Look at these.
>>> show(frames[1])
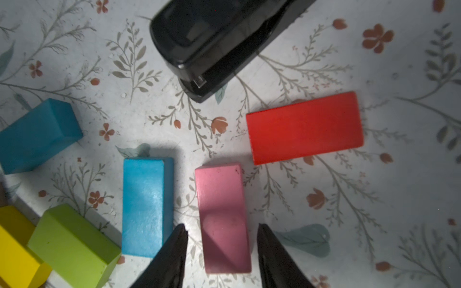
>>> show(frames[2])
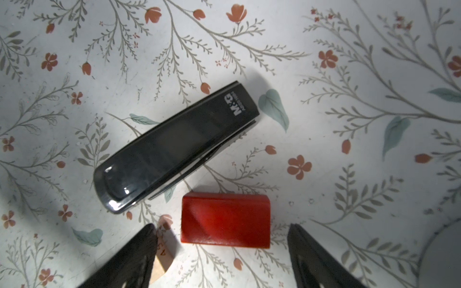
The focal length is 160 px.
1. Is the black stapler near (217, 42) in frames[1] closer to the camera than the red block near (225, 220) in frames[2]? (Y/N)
Y
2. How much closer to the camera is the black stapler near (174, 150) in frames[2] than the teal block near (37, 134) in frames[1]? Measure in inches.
1.1
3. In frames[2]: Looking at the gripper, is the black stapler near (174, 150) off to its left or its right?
left
